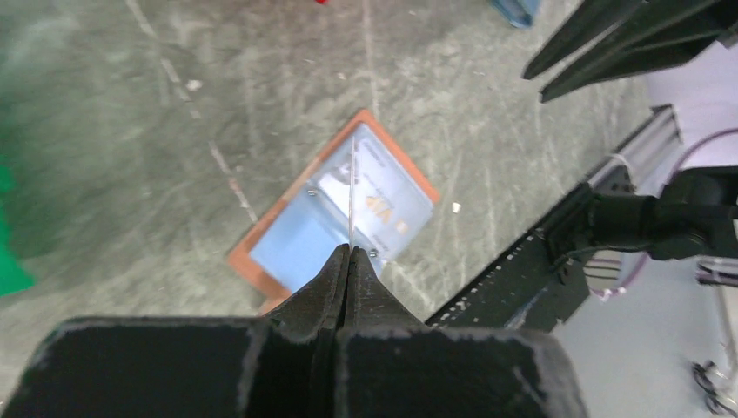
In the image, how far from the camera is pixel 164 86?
237 mm

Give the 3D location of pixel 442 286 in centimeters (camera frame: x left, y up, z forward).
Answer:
(-7.0, -7.0, 35.3)

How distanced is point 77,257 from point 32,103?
0.088m

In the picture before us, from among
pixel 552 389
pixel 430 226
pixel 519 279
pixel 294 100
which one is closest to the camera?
pixel 552 389

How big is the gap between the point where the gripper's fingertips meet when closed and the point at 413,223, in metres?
0.170

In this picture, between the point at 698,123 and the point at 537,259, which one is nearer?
the point at 537,259

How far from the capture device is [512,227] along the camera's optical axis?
1.325ft

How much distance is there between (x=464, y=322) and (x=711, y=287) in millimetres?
624

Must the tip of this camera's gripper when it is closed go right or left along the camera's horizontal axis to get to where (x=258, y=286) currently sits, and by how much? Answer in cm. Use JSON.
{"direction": "left", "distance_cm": 7.1}

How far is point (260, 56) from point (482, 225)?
0.256m

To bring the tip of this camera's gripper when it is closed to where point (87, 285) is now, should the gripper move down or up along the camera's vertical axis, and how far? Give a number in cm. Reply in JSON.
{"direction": "down", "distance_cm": 2.6}

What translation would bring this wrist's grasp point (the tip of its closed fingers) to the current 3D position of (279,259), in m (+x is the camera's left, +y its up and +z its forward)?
(0.054, -0.016, 0.107)

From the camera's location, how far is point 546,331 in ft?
1.396

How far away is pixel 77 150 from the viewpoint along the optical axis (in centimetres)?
21.4

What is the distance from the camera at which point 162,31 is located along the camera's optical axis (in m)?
0.236

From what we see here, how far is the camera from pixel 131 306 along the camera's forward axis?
22.8 cm

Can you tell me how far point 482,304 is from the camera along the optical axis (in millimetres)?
380

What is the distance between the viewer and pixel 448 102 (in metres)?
0.357

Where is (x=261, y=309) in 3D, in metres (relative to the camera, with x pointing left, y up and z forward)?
(0.076, -0.070, 0.268)

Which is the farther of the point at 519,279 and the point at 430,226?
the point at 519,279

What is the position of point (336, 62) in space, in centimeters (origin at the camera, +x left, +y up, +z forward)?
(2.5, 11.8, 29.8)

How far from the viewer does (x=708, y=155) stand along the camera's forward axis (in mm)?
596

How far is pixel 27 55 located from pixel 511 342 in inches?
10.99

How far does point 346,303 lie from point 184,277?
0.628 ft

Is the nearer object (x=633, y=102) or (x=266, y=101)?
(x=266, y=101)

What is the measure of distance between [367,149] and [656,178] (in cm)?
52.5

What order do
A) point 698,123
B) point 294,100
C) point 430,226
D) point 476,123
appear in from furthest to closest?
point 698,123 → point 476,123 → point 430,226 → point 294,100
